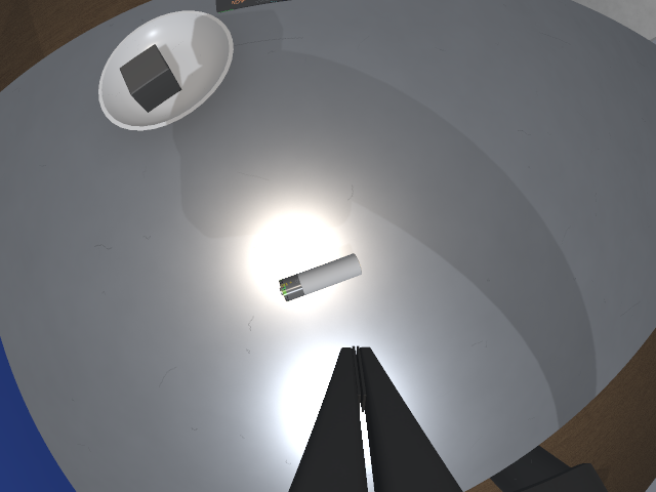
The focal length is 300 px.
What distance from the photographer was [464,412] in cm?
20.5

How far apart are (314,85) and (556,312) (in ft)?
0.93

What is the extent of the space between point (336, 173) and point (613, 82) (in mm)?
462

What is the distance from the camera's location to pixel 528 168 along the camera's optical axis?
0.714 ft

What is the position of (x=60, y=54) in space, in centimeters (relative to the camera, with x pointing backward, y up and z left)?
(-16.7, 18.6, 26.0)

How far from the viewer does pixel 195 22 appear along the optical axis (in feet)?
0.56

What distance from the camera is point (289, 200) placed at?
0.629 feet

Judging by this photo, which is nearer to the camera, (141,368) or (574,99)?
(141,368)

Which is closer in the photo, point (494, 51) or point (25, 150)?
point (25, 150)

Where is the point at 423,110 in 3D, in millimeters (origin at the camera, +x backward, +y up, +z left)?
(-206, 104, -73)

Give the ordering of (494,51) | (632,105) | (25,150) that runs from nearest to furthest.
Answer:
(25,150)
(494,51)
(632,105)

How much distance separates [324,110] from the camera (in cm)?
19.6

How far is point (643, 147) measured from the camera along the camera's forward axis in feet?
0.84

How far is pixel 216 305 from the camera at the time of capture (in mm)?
184

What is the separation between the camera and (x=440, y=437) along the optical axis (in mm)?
202

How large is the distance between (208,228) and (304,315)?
0.09 m

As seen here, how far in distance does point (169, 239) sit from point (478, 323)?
0.760ft
